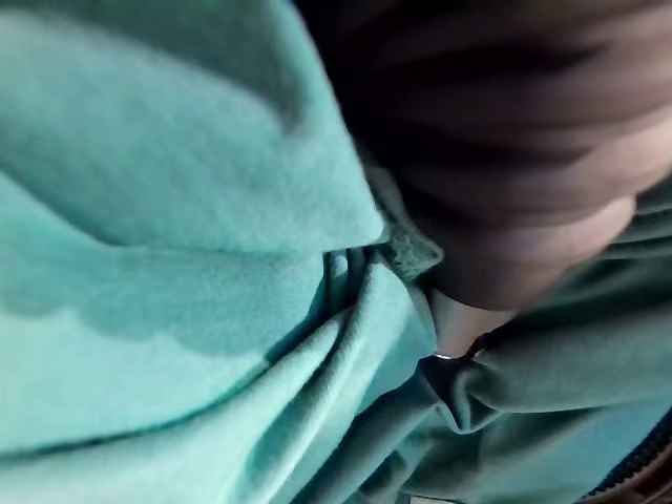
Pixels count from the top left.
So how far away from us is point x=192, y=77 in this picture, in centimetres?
4.4 centimetres
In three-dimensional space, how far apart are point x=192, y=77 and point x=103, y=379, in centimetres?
4.6 centimetres
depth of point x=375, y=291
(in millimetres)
67 millimetres
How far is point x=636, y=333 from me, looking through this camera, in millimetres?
86 millimetres
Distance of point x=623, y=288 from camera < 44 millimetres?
nope
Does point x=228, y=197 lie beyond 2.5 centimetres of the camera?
yep
